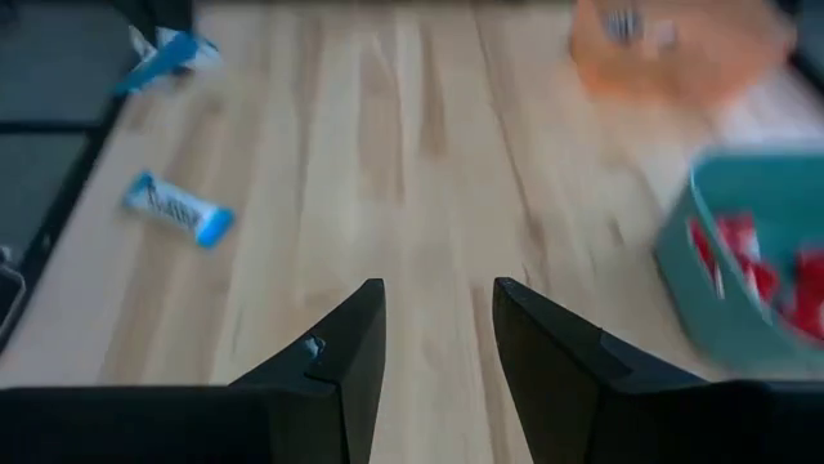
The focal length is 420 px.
Q: To push the orange basket located at (x=679, y=50) off the farther of the photo's left and right edges, which side of it do I poke, left or right?
[A] right
[B] left
A: A
Q: Suppose the image is mirrored so that its top and bottom trade places. Is the orange basket located at (x=679, y=50) then on the left or right side?
[A] left
[B] right
A: B
